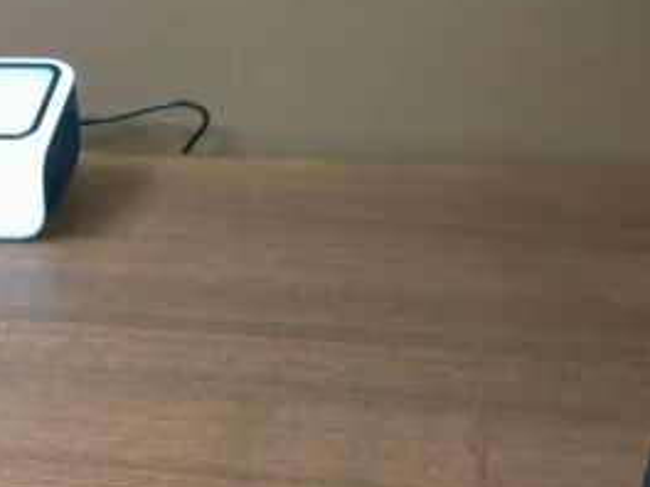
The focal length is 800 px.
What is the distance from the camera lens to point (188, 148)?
2.104 feet

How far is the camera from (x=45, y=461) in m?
0.348

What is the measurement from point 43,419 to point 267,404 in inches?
4.12

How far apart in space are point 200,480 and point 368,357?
112 mm

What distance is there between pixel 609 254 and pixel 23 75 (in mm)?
407

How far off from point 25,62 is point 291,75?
198 millimetres

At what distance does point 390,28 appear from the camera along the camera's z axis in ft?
1.938

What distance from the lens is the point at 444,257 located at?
1.658 feet

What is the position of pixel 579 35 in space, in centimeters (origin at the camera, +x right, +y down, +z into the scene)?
(18.6, -15.3, 59.0)

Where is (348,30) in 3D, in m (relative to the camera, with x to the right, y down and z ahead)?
(0.017, -0.160, 0.592)

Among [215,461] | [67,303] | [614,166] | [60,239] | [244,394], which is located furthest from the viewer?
[614,166]

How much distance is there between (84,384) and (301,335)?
114 mm

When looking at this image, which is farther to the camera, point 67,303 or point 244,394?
point 67,303

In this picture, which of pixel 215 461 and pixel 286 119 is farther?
pixel 286 119

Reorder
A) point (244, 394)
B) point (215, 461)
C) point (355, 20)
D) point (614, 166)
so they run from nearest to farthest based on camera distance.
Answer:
point (215, 461) → point (244, 394) → point (355, 20) → point (614, 166)

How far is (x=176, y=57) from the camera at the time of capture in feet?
1.989

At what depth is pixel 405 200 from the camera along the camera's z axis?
0.572 m

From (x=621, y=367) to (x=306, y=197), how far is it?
0.786ft

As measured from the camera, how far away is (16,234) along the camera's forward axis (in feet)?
1.654

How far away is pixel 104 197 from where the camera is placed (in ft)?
1.842

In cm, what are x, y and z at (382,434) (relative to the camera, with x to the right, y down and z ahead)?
(2.5, 8.5, 37.1)

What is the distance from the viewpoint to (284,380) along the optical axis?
0.400 metres
